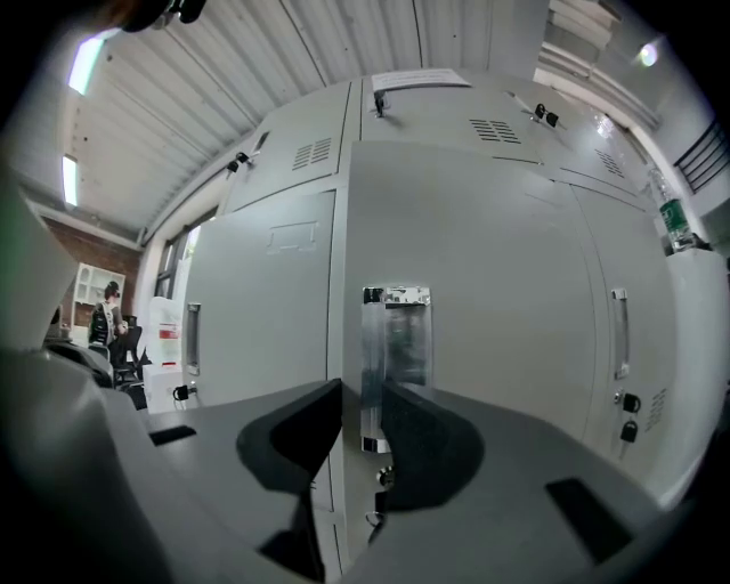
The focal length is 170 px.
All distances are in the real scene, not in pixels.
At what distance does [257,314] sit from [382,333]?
0.157 metres

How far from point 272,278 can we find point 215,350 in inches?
5.22

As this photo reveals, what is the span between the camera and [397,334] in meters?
0.112

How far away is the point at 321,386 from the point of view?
96mm

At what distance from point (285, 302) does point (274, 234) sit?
0.095m

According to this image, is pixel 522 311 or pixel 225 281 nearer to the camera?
pixel 522 311

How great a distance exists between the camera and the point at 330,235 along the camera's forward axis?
0.184 metres

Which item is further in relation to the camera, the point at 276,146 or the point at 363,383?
the point at 276,146

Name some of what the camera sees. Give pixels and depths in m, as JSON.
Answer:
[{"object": "handle", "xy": [395, 366], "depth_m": 0.108}]

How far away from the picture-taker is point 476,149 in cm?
15.8

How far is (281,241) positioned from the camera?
0.648 feet

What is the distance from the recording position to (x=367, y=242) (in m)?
0.123

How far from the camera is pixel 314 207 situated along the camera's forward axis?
0.197 m

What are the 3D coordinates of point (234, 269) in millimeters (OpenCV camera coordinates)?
(-179, -34, 204)

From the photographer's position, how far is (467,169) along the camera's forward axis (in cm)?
14.7

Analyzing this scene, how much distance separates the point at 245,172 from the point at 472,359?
488 millimetres

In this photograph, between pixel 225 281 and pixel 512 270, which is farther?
pixel 225 281

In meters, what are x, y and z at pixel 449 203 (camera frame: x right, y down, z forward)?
(0.079, -0.084, 0.140)
